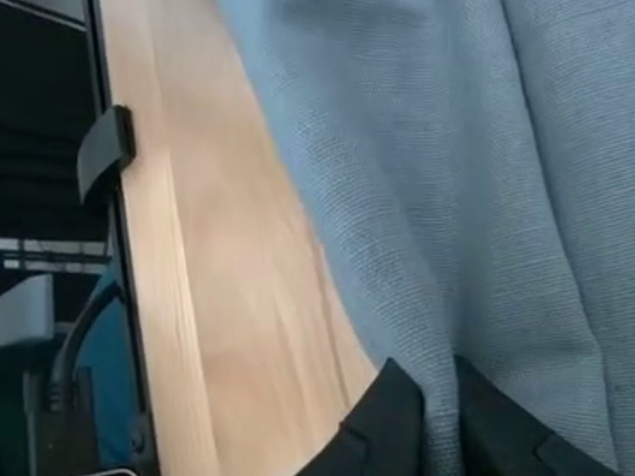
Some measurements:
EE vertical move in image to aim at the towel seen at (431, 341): Up.
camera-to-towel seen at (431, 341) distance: 9.7 centimetres.
